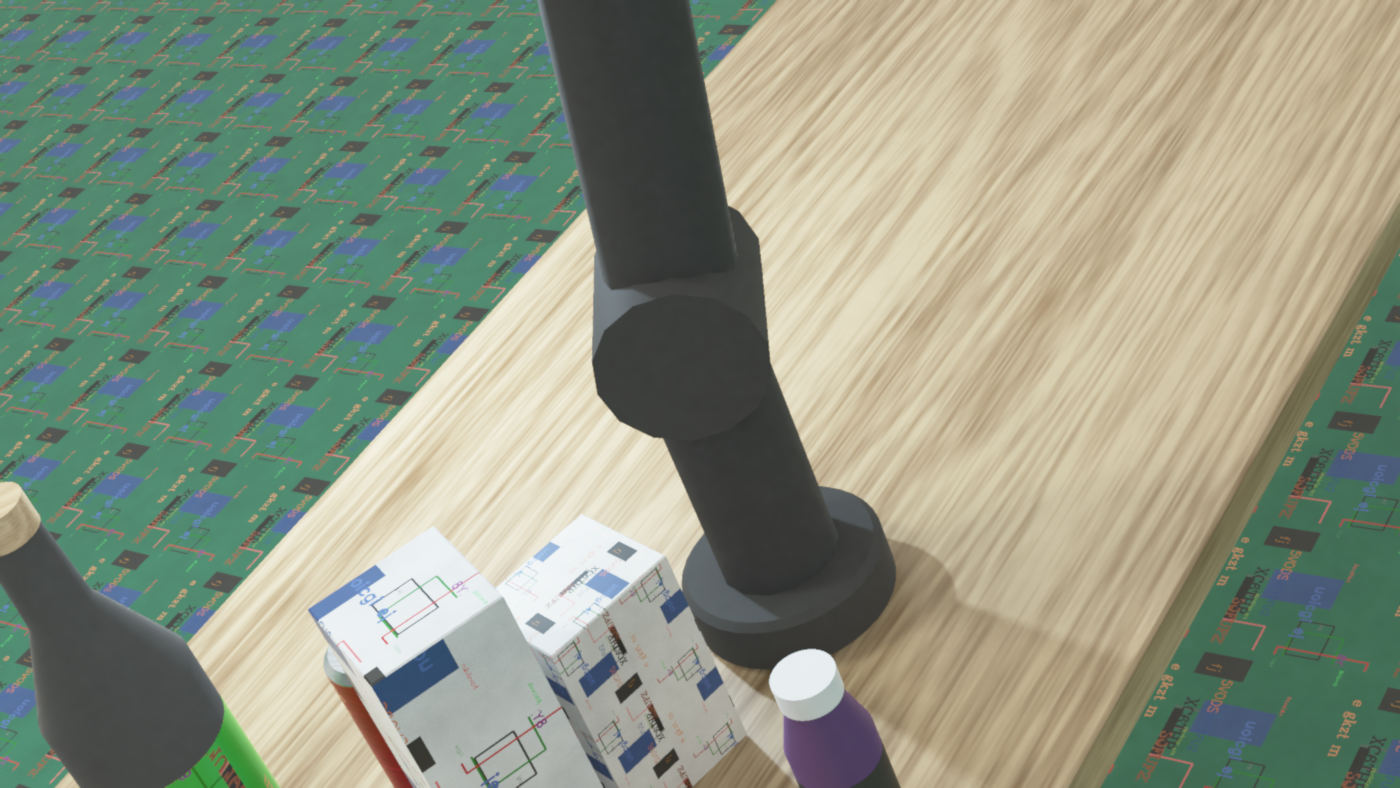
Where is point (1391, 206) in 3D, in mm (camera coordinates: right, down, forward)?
(406, -110, 1296)

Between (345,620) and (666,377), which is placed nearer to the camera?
(345,620)

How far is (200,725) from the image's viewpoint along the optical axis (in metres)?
1.01

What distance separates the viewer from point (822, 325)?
1391 millimetres

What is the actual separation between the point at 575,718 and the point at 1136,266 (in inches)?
19.00

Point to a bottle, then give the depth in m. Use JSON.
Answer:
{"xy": [827, 727], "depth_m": 0.958}

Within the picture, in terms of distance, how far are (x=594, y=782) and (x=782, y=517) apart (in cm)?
18.0

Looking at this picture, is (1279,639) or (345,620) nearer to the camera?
(345,620)

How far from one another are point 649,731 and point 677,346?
0.632ft

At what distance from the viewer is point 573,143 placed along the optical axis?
101.7cm

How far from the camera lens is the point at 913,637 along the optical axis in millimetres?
1145

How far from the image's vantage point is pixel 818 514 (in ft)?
3.76

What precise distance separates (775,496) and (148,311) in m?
2.10

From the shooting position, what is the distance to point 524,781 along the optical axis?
1.00m

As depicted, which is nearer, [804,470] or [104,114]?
[804,470]

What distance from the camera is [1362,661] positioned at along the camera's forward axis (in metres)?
1.86

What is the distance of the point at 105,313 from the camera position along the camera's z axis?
308.8 centimetres

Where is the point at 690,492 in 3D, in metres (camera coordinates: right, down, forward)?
(-0.005, 0.050, 1.129)
